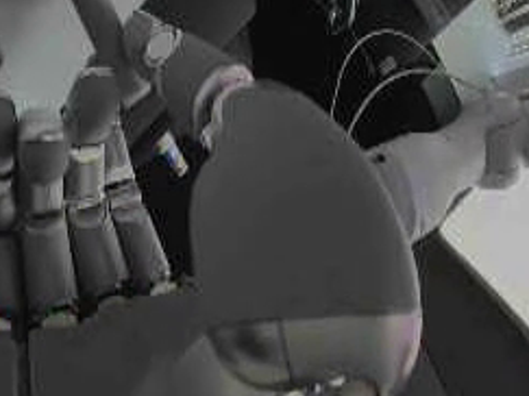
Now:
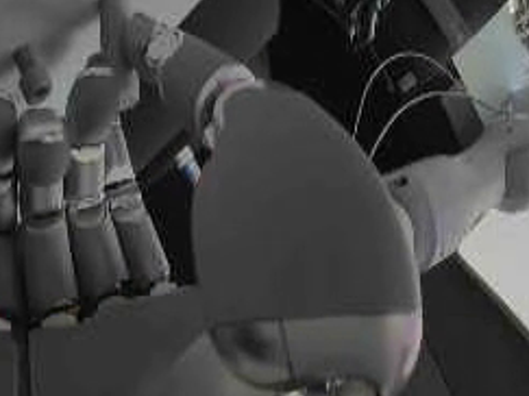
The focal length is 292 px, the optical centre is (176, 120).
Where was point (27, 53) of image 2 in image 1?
out of view
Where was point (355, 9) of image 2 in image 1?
out of view
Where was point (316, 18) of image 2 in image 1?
[297, 3]
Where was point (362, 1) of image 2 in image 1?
out of view
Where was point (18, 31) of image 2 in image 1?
out of view
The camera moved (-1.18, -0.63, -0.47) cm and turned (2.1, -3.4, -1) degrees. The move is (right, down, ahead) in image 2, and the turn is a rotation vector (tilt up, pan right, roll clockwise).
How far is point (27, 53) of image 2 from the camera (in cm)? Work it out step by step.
Match in image 1: out of view, so can't triangulate
Depth ~ 11.7 cm
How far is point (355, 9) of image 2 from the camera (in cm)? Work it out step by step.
Match in image 1: out of view, so can't triangulate
Depth ~ 102.6 cm
